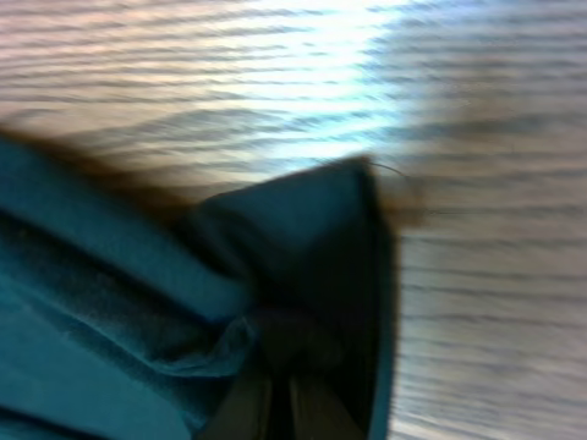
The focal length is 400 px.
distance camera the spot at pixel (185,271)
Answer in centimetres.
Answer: 15.8 cm.
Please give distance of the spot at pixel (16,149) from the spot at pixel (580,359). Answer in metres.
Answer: 0.235 m.
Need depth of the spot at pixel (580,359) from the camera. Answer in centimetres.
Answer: 13.5 cm.
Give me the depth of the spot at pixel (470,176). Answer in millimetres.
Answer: 125 mm.
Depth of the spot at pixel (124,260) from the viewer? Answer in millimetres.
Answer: 164 mm.
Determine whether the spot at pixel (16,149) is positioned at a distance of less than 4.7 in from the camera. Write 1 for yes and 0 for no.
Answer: 0
